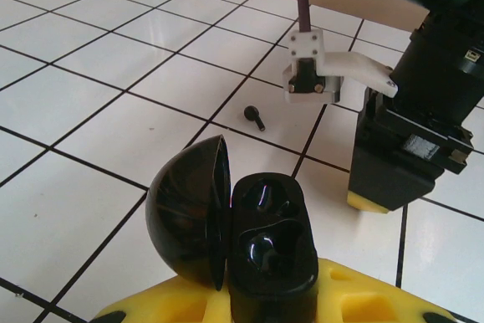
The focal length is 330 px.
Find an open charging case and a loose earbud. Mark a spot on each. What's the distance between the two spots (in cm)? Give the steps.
Open charging case: pixel (269, 238), depth ≈ 7.9 cm
Loose earbud: pixel (253, 115), depth ≈ 33.9 cm
Difference in the image plane ≈ 6.4 cm
Depth difference = 33.9 − 7.9 = 26.0 cm
Straight-line distance = √(difference in the image plane² + depth difference²) = √(6.4² + 26.0²) = 26.8 cm
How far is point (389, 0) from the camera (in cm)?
60.8
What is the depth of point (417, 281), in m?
0.239
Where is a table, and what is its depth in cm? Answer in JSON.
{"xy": [100, 88], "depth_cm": 34.8}
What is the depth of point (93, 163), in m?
0.275
